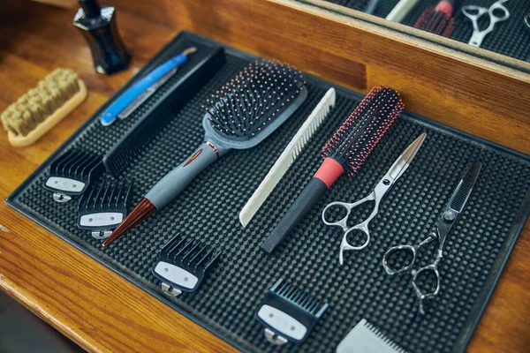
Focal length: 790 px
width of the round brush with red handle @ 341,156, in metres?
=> Side to side, the width of the round brush with red handle @ 341,156 is about 0.038 m.
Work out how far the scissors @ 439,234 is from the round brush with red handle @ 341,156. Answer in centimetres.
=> Measured in 3D, the distance from the scissors @ 439,234 to the round brush with red handle @ 341,156 is 12.0 cm.
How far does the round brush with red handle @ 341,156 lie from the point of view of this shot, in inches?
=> The round brush with red handle @ 341,156 is at a depth of 30.2 in.
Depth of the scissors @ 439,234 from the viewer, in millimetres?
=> The scissors @ 439,234 is at a depth of 723 mm.
